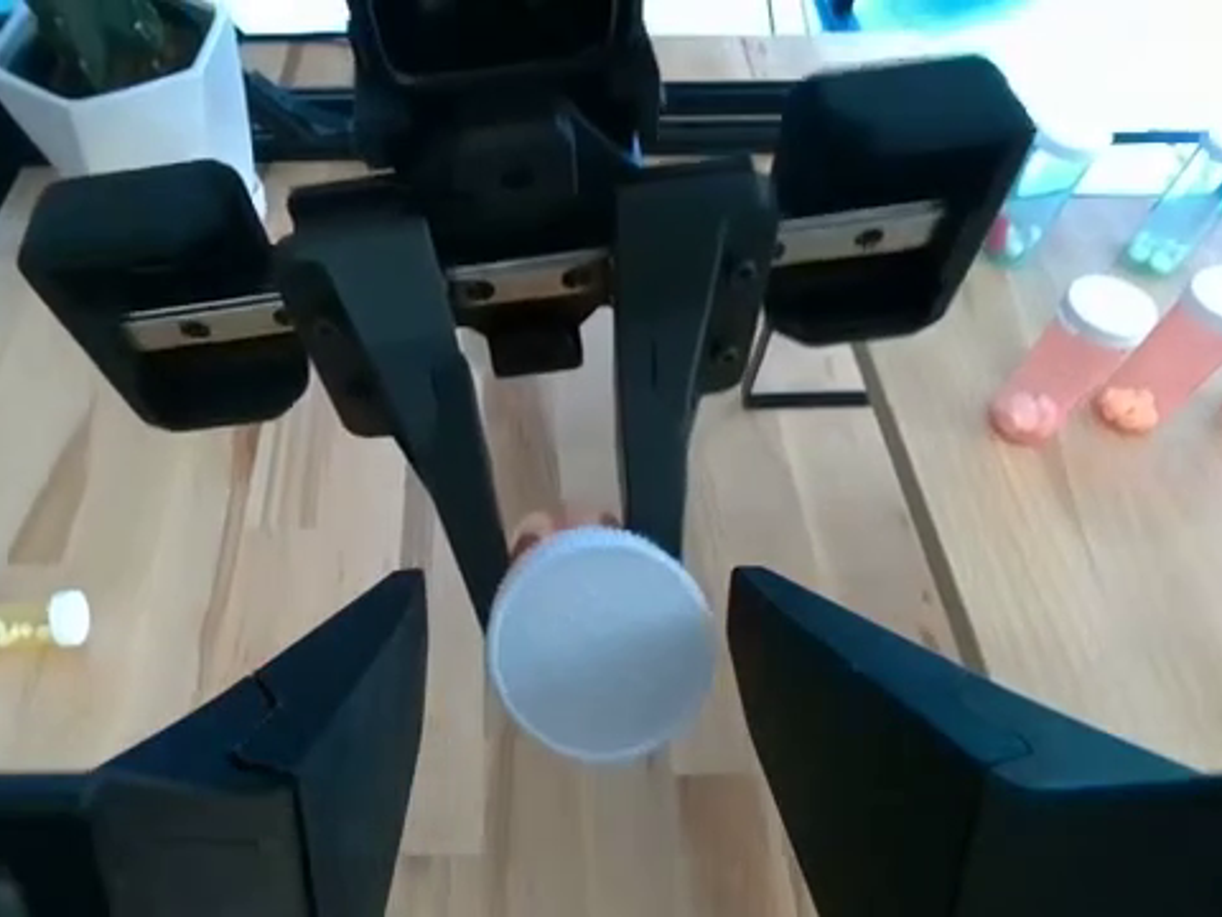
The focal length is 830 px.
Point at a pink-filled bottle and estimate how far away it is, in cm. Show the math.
Location: (1103, 319)
Edges: (996, 431), (1131, 286)
Size in pixels = sqrt((1131 - 996)^2 + (431 - 286)^2) = 198 px
Physical size: about 6.4 cm
Depth = focal length * physical size / size in pixels = 830 * 6.4 / 198 = 26.8 cm
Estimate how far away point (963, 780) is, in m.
0.060
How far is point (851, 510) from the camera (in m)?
0.465
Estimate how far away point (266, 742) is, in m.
0.062
